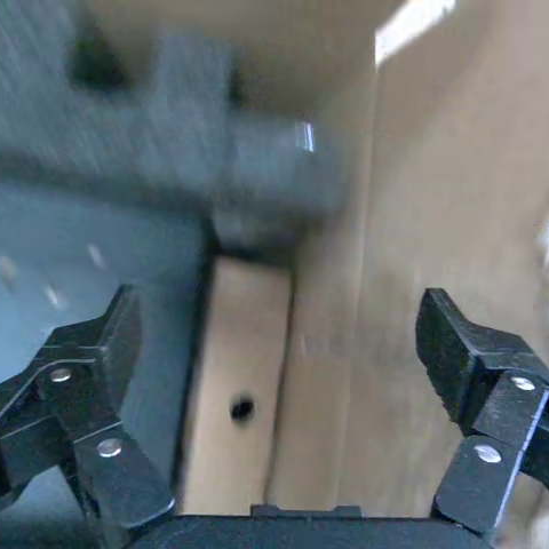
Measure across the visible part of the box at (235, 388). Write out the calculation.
True size ~ 5.7 cm
Opposite edges: (193, 383), (276, 394)
Size in the image = sqrt((276 - 193)**2 + (394 - 383)**2) = 84 px
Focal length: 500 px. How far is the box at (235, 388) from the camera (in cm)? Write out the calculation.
Depth = focal length * true size / size in the image = 500 * 5.7 / 84 = 33.9 cm
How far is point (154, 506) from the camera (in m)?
0.074
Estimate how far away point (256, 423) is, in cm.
33.9
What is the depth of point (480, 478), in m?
0.080
